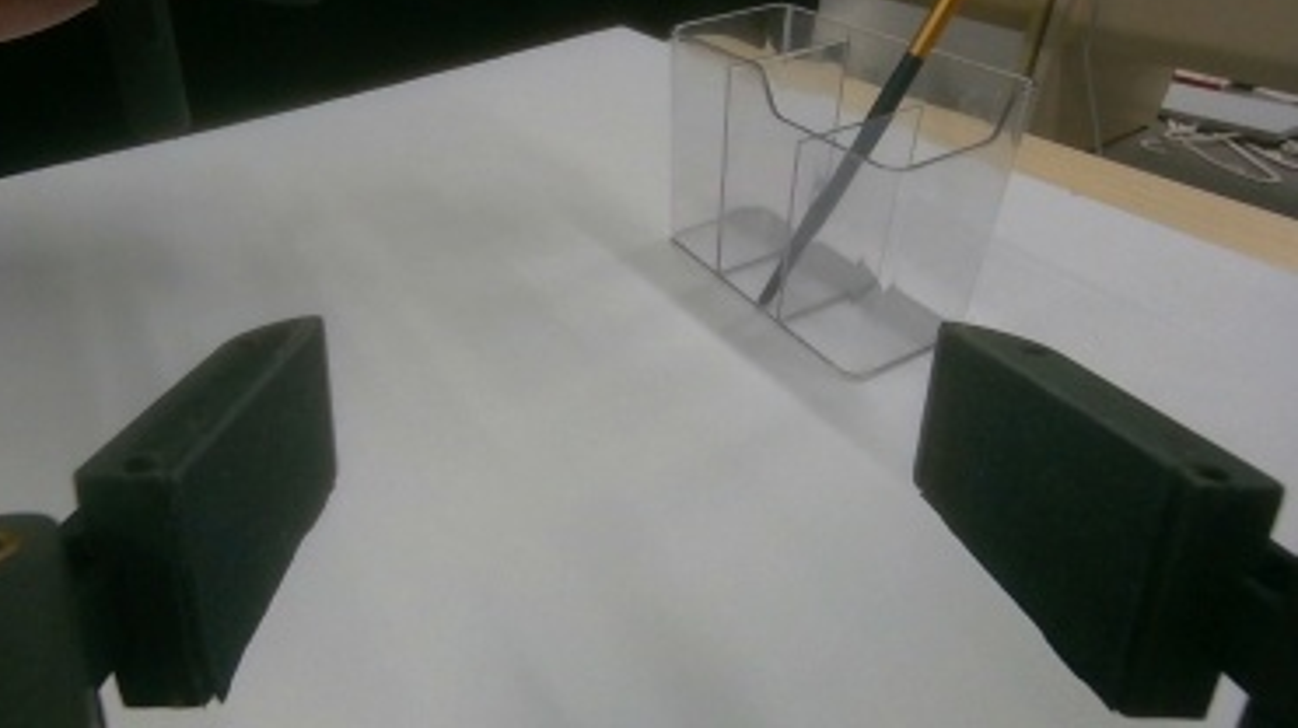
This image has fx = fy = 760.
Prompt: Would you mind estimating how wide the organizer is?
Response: approx. 5.1 inches

